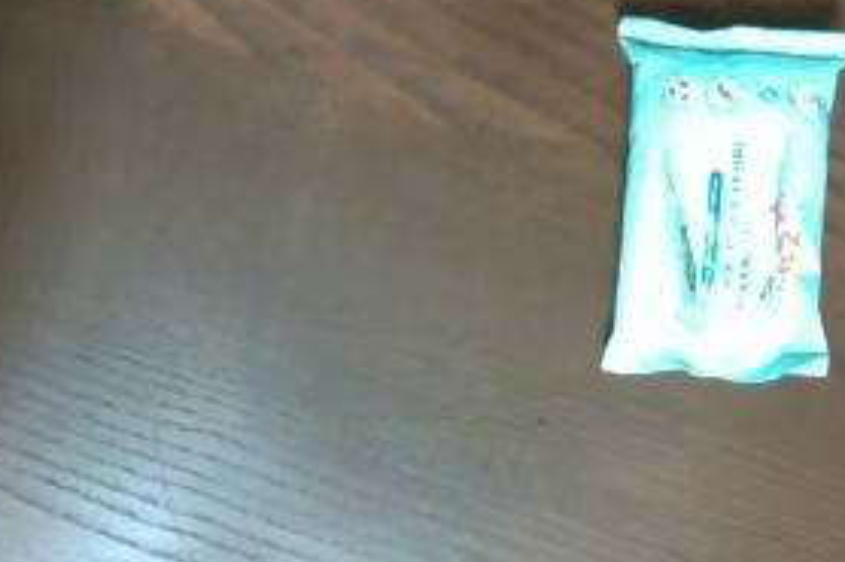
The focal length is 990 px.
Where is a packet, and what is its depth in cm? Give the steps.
Pixel: (715, 302)
Edge pixels: (718, 377), (741, 28)
Size in pixels = √((741 - 718)² + (377 - 28)²) = 350 px
True size ≈ 12.8 cm
Distance from the camera = focal length × true size / size in pixels = 990 × 12.8 / 350 = 36.2 cm
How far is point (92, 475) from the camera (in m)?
0.350
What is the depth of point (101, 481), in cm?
35.0
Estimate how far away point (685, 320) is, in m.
0.361
